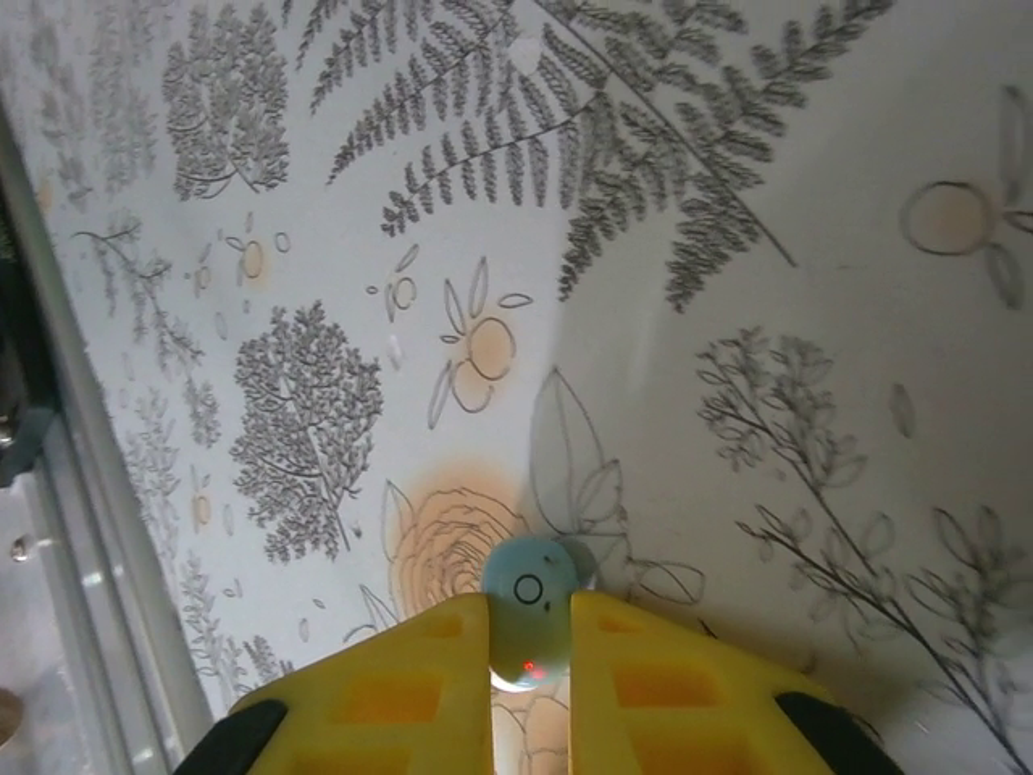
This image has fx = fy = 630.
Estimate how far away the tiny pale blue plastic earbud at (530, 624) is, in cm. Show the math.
Actual size ≈ 2.3 cm
Opposite edges: (530, 538), (530, 688)
Size in the image = 688 - 538 = 150 px
Depth = focal length * actual size / size in the image = 630 * 2.3 / 150 = 9.7 cm
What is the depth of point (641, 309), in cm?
9.1
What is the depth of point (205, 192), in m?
0.171
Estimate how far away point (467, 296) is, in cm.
11.2
